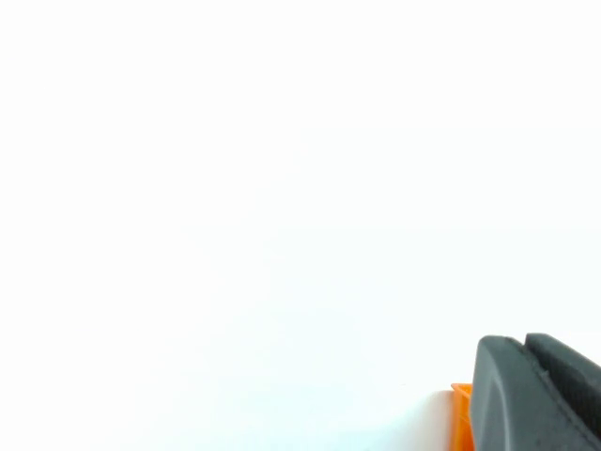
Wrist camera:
Q1. Along the viewing direction, how far away is pixel (x=140, y=386) in cm? Digits only.
A1. 60.1

Q2. Check: pixel (x=137, y=190) nearer than 100 cm to camera? True or false?
A2. True.

Q3. From this vantage point, how far off is pixel (x=457, y=88) in cm? Digits only.
A3. 63.8

Q4. Looking at this photo, what's the depth of pixel (x=421, y=35) in cm? Digits only.
A4. 63.0

